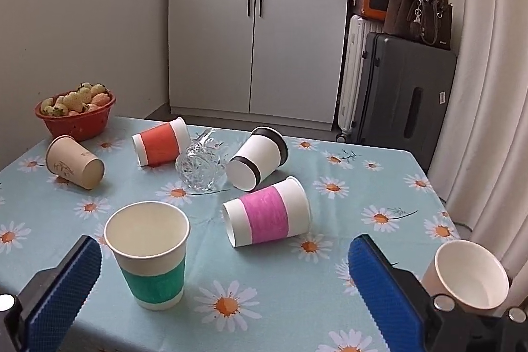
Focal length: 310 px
Determine whether the black-banded white cup at (258,158) is narrower than 0.15 m. Write 1 for yes and 0 for no.
=> 1
Farther one, the orange-banded cup at (160,142) or the tan cup at (75,163)?
=> The orange-banded cup.
How broad is the orange-banded cup at (160,142)?
=> 0.093 m.
Estimate how far from the lens the green-banded paper cup at (152,261) is.
=> 0.229 m.
Which is nearer in depth, the pink-banded cup at (269,213) or the black-banded white cup at (258,158)?
=> The pink-banded cup.
